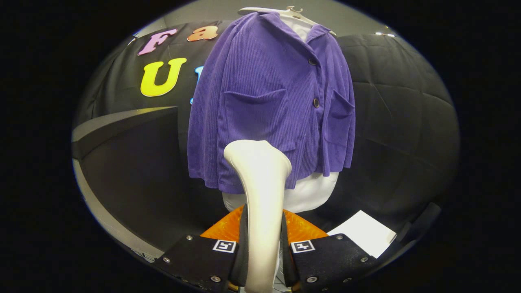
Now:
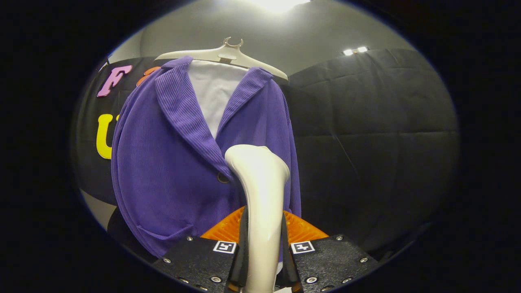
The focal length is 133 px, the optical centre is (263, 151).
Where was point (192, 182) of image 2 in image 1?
[295, 63]
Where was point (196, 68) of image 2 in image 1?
[282, 17]
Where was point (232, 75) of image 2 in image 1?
[305, 25]
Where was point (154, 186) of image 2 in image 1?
[266, 61]
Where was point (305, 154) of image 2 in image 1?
hidden
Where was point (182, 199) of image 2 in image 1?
[287, 71]
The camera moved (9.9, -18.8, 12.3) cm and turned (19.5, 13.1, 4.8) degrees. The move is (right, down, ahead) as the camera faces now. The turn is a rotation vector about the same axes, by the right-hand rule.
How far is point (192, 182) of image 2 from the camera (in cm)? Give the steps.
Match in image 1: (295, 63)
Lens distortion: too large to triangulate
Depth: about 17.0 cm
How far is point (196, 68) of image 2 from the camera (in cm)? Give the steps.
Match in image 1: (282, 17)
Lens distortion: too large to triangulate
Depth: about 19.2 cm
